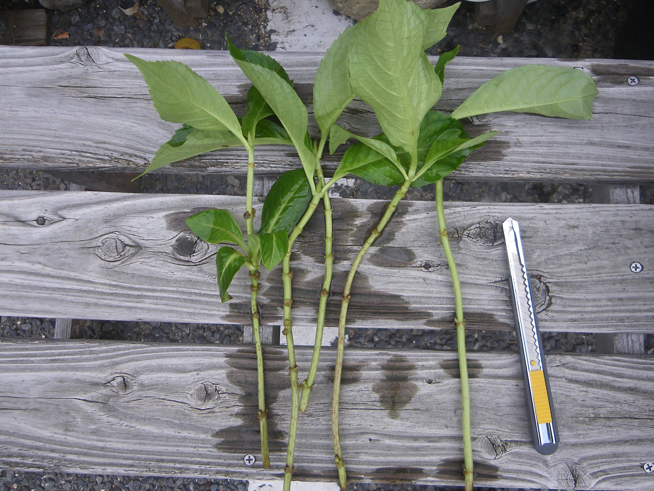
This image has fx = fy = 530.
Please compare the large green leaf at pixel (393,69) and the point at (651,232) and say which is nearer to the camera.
the large green leaf at pixel (393,69)
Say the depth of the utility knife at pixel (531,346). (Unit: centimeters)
about 32.3 centimeters
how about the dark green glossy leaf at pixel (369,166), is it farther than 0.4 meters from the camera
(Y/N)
N
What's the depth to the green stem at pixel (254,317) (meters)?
about 0.317 meters
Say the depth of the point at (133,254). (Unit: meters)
about 0.334 meters
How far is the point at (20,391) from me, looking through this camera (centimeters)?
about 33.0 centimeters
